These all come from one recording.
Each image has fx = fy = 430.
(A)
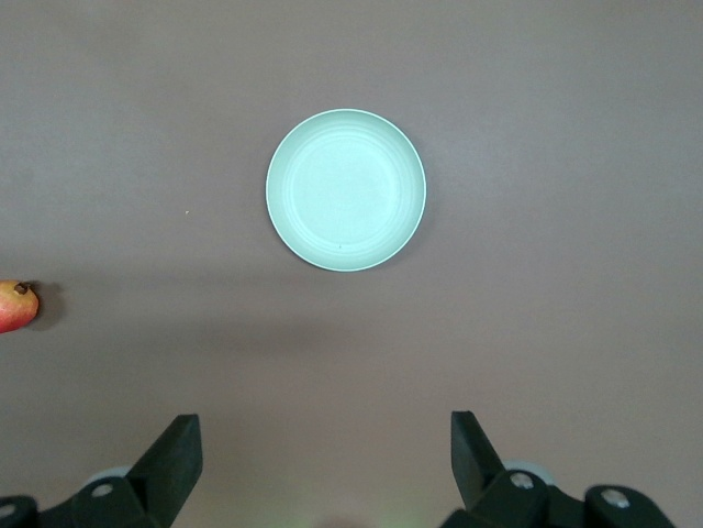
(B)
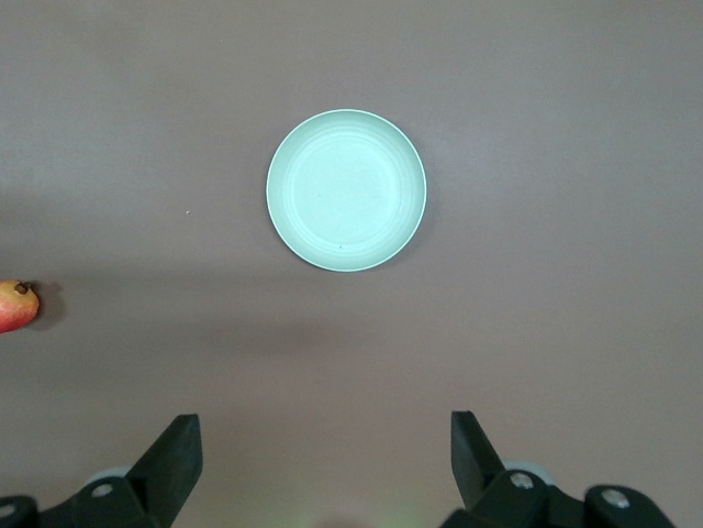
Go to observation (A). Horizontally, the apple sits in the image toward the left.
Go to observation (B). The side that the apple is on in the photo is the left.
